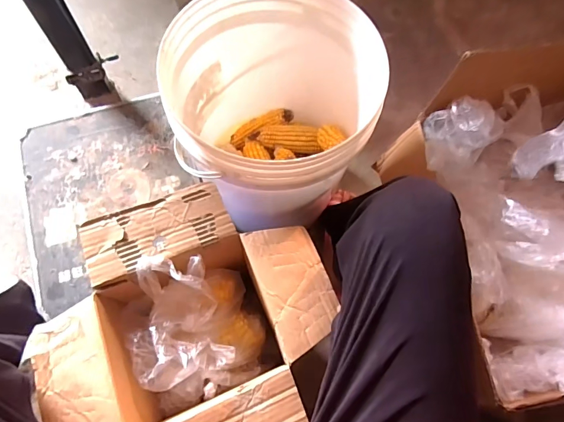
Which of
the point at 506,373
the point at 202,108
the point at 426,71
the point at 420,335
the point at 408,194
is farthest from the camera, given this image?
the point at 426,71

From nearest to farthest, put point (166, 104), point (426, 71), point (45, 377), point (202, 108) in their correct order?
point (45, 377) < point (166, 104) < point (202, 108) < point (426, 71)

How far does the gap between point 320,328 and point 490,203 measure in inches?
14.48

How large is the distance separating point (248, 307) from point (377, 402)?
0.961 feet

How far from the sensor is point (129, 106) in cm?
79.2

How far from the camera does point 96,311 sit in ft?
1.476

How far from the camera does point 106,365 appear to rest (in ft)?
1.413

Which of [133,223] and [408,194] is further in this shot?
[133,223]

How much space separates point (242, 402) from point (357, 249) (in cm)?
21.0

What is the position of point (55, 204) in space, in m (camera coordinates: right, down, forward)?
(-0.413, -0.012, 0.711)

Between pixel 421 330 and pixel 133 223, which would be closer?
pixel 421 330

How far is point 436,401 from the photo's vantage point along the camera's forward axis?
31.2cm

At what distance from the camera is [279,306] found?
46.1cm

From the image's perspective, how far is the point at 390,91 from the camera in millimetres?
924

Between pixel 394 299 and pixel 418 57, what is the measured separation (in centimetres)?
83.6

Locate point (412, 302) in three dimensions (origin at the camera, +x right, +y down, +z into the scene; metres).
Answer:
(0.109, 0.077, 0.328)

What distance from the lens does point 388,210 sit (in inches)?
14.46

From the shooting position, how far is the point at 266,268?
0.474 meters

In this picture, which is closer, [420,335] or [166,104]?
[420,335]

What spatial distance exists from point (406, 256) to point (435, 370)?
3.71 inches

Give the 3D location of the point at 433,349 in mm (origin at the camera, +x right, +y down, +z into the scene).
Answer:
(123, 112, 317)

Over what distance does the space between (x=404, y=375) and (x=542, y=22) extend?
1131mm

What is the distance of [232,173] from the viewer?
49.4cm
